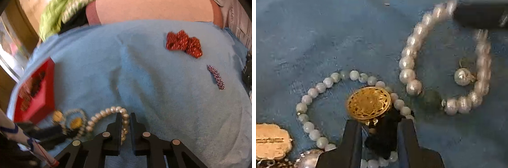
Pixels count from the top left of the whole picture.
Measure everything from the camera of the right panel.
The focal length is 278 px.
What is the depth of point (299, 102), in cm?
14.7
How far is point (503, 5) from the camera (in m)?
0.152
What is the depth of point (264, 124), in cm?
13.1
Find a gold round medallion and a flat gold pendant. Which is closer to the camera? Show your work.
Gold round medallion: pixel (369, 103), depth ≈ 14.6 cm
Flat gold pendant: pixel (267, 141), depth ≈ 12.4 cm
Depths: 12.4 < 14.6
Closer: flat gold pendant
